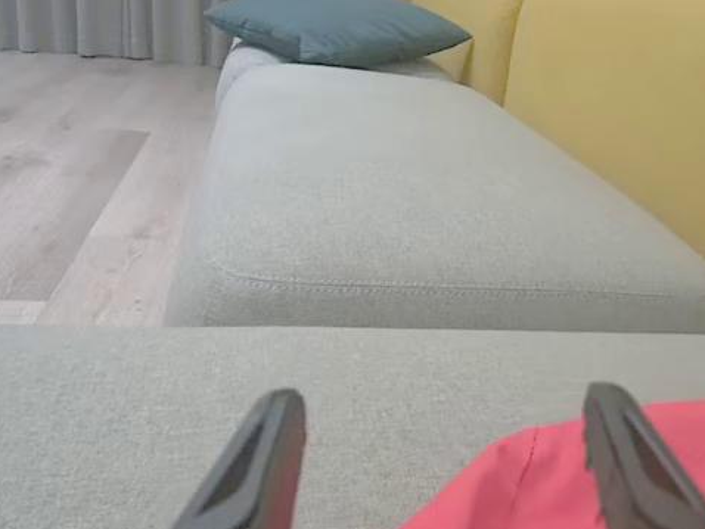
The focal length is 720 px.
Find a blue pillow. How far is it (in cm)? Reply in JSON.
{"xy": [317, 25], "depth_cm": 157.5}
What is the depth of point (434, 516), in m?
0.239
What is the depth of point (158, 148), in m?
2.102
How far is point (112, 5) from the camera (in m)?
3.239
